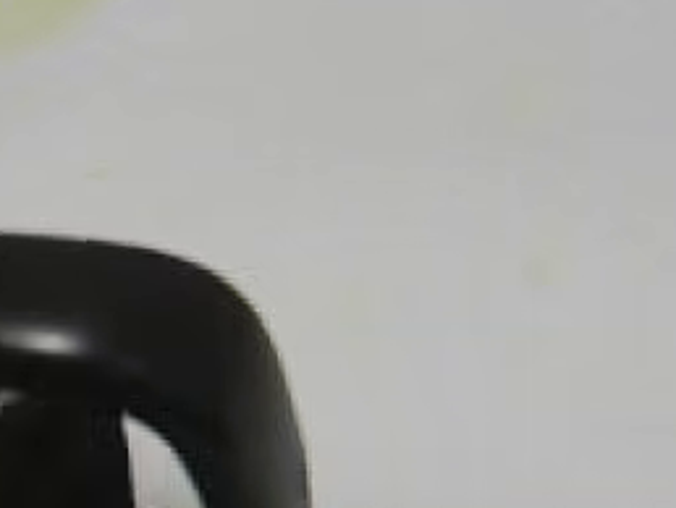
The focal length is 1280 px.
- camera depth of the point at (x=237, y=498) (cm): 10.2
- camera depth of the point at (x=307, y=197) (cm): 21.5
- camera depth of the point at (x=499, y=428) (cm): 17.9
